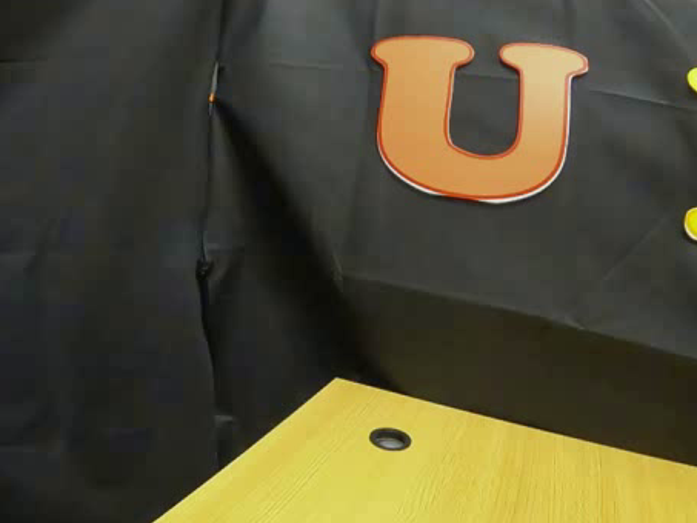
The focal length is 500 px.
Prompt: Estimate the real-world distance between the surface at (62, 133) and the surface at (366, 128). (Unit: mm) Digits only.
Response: 419

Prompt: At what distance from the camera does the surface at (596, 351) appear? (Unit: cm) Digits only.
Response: 58.8

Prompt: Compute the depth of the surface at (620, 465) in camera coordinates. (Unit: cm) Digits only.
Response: 52.3

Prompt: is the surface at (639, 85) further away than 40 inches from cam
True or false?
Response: False

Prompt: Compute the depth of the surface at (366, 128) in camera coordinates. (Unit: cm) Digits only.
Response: 70.3

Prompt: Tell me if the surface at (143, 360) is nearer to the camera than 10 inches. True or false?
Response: False

